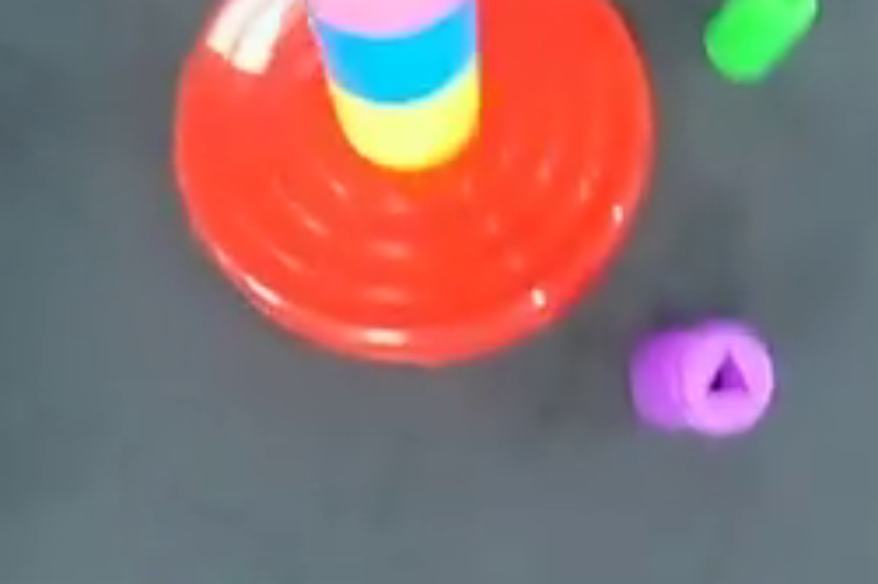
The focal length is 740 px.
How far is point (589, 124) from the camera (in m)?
0.245
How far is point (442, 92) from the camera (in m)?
0.195
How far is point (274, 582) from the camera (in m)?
0.256
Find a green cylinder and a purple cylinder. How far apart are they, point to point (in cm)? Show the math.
Green cylinder: at (767, 12), depth ≈ 22.4 cm
Purple cylinder: at (708, 372), depth ≈ 21.1 cm
Gap across the image ≈ 12.9 cm
Depth gap = 22.4 - 21.1 = 1.3 cm
Total distance = √(gap across the image² + depth gap²) = √(12.9² + 1.3²) = 13.0 cm
